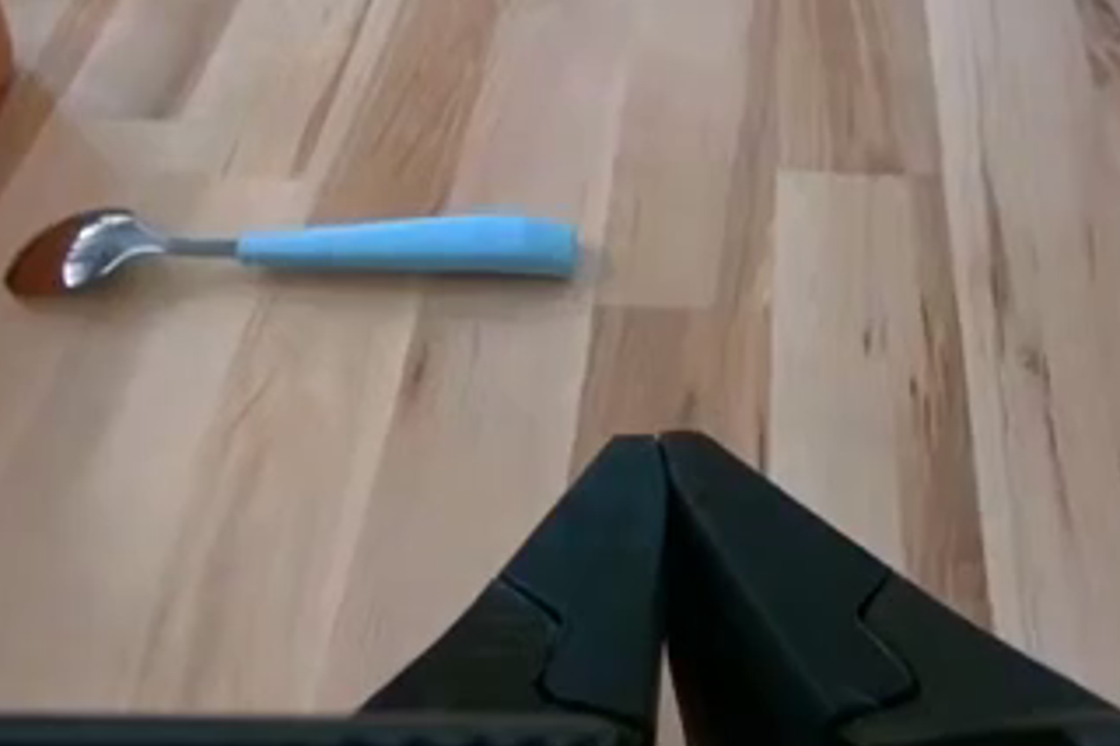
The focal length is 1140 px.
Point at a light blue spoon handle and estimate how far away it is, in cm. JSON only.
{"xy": [460, 243], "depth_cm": 28.5}
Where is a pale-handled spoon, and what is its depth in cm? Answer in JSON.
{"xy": [92, 243], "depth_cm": 30.3}
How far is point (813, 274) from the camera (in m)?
0.282
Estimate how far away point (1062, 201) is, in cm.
29.0
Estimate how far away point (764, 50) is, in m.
0.339
